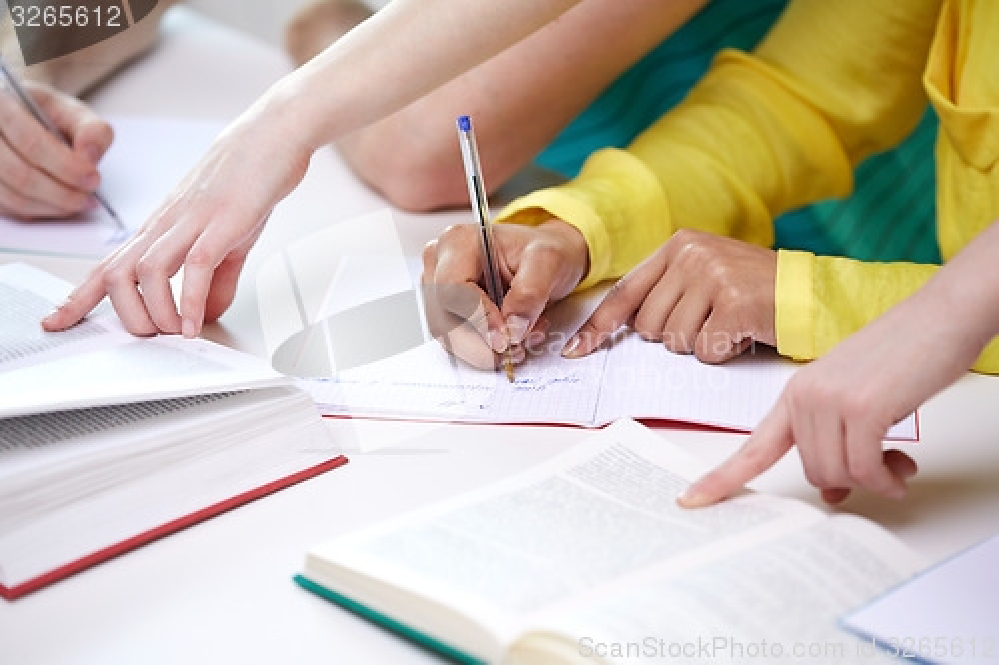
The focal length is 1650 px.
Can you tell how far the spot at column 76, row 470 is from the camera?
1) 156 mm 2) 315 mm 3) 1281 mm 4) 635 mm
4) 635 mm

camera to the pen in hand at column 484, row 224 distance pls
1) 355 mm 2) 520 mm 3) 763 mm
3) 763 mm

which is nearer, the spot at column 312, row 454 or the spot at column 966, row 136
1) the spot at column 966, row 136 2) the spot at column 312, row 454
2) the spot at column 312, row 454

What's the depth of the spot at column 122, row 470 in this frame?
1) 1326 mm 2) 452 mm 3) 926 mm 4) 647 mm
4) 647 mm

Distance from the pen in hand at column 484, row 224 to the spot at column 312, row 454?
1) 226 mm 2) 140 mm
2) 140 mm

